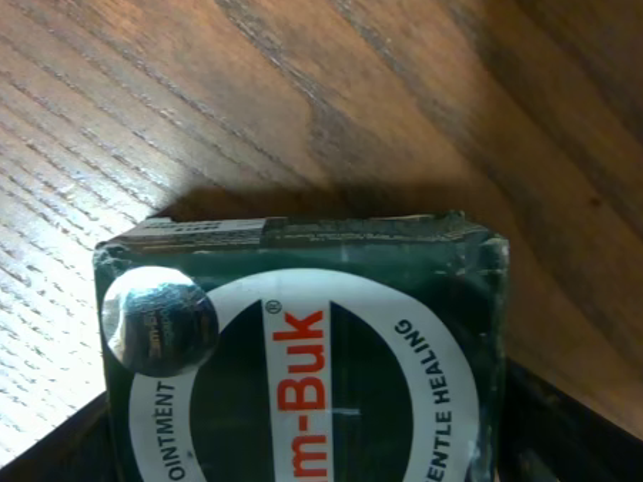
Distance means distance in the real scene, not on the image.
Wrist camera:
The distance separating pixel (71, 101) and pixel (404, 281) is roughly 0.07 m.
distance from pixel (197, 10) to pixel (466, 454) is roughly 0.09 m
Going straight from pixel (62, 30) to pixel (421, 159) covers 0.07 m.
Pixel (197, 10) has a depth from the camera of 0.08 m.
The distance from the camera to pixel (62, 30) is 0.08 m.
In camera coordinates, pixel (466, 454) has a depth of 0.07 m.
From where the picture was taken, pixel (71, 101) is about 0.08 m away.
